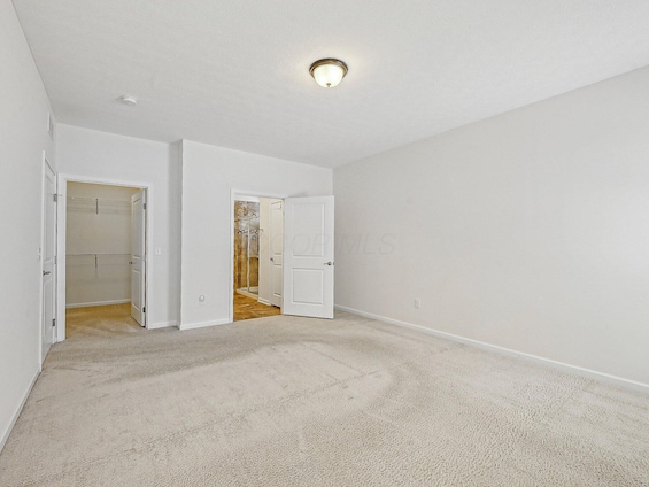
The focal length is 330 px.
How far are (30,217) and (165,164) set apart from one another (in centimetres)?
230

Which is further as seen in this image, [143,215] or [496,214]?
[143,215]

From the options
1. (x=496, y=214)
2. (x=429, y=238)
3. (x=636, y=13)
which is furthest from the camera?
(x=429, y=238)

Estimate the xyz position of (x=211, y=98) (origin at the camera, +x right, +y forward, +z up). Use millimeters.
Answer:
(-1123, 3261, 1450)

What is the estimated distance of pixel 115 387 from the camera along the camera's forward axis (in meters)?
2.70

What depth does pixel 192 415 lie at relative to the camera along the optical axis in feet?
7.55

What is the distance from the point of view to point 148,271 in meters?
4.50

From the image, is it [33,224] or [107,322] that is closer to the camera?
[33,224]

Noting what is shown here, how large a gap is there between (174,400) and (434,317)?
126 inches

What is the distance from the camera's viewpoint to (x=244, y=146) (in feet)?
15.9

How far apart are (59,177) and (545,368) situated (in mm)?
5776

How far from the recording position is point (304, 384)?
2815mm

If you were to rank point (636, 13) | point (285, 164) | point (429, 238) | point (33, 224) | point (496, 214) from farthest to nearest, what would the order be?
point (285, 164) > point (429, 238) > point (496, 214) > point (33, 224) > point (636, 13)

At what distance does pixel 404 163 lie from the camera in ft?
15.7

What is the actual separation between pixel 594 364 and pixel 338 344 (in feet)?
8.15

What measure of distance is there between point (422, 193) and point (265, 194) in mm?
2453

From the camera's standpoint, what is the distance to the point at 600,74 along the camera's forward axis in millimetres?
2815

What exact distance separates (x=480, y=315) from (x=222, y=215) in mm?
3717

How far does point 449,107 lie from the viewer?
11.4 feet

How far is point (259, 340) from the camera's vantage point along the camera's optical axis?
161 inches

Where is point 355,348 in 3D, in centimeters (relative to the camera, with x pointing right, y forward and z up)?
(36, 381, -122)

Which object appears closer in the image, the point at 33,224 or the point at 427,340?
the point at 33,224

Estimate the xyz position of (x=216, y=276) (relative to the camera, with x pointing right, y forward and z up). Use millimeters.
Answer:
(-1593, 4827, -483)
